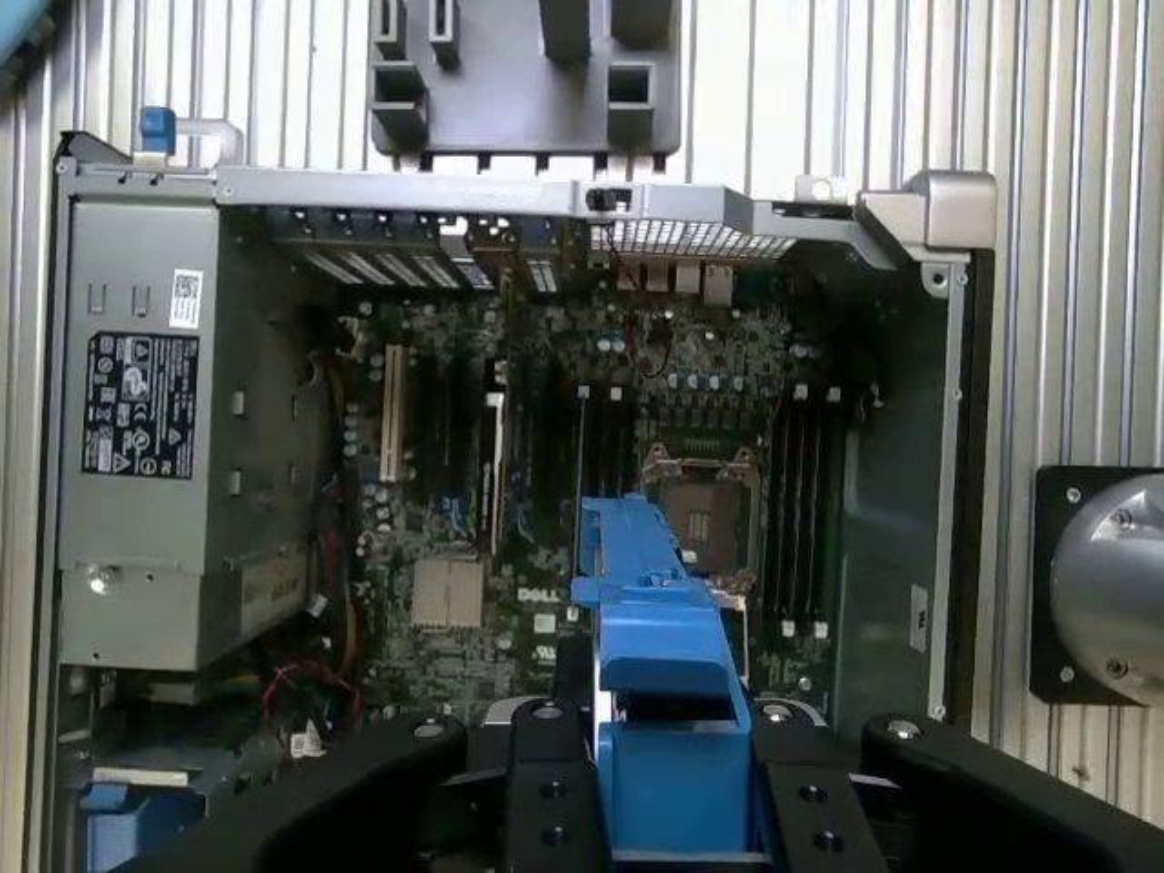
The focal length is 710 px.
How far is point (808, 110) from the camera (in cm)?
47.7
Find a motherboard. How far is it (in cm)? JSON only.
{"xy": [499, 410], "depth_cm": 39.0}
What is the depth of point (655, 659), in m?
0.103
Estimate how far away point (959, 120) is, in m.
0.475
